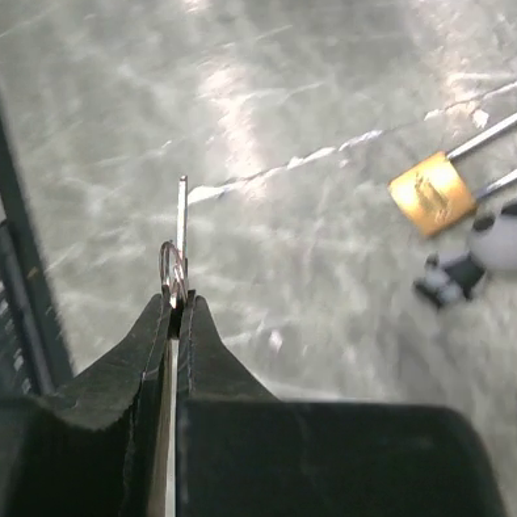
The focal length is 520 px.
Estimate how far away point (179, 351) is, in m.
0.101
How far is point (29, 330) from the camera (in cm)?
34.1
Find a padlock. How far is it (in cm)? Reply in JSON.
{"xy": [431, 193], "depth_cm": 22.7}
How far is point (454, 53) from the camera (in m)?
0.229
